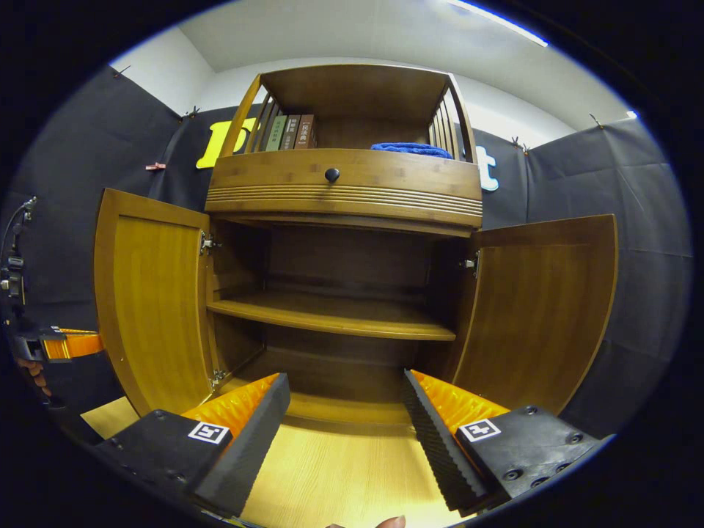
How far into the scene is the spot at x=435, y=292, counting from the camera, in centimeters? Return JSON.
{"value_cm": 60.2}

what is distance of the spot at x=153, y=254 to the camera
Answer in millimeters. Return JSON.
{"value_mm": 250}

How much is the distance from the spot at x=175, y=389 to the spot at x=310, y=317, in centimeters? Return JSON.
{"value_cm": 31.8}

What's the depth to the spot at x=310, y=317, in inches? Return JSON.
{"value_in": 17.4}

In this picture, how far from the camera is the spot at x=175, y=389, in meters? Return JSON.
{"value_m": 0.272}

